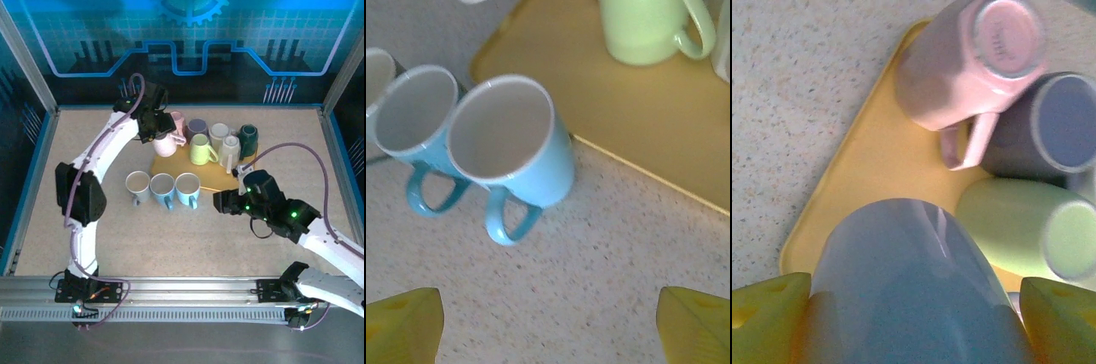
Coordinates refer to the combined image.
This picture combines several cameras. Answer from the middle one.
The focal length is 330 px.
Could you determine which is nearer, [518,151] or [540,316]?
[540,316]

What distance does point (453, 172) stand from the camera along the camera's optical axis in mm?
288

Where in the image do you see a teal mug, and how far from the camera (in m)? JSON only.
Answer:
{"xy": [417, 109], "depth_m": 0.305}

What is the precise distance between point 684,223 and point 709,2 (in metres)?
0.218

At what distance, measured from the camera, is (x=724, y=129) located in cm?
28.1

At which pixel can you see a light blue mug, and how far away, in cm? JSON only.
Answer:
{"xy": [513, 138], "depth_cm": 29.2}

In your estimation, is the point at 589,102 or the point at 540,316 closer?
the point at 540,316

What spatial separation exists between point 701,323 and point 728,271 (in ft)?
0.683

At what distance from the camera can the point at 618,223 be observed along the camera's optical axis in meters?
0.285

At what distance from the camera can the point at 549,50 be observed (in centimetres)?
37.4

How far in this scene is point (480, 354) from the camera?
0.282 metres

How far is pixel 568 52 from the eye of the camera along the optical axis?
1.196 ft

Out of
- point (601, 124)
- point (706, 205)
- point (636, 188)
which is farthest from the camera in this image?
point (601, 124)

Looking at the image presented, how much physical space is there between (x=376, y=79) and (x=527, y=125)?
6.99 inches

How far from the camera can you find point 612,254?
0.277 meters

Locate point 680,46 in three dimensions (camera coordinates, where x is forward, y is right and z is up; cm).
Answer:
(30.4, 12.1, 12.4)

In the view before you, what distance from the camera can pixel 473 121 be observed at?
10.18 inches

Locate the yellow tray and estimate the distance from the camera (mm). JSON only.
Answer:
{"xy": [670, 143], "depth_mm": 292}

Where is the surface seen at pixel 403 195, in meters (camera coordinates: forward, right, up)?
(0.370, -0.162, -0.016)

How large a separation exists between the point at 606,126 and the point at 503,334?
0.209 m
